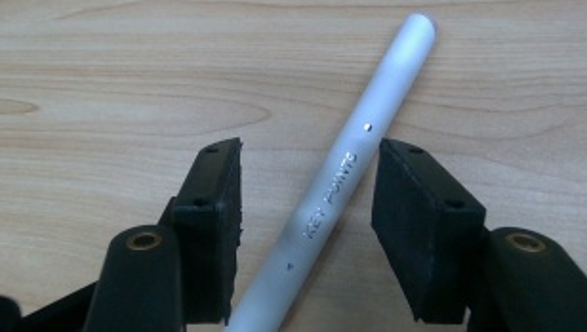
[request] Please identify which of the white pen located at column 330, row 193 and the surface at column 153, row 262 is nearest the camera.
[reply] surface at column 153, row 262
[request] Find the distance between the surface at column 250, row 224 and the camera. (Unit: cm) Roughly is fine. Just the number.
[reply] 13
[request] How far is the surface at column 8, row 103 from me, looking through this camera? (Unit: cm) Roughly is fine. Just the number.
[reply] 16
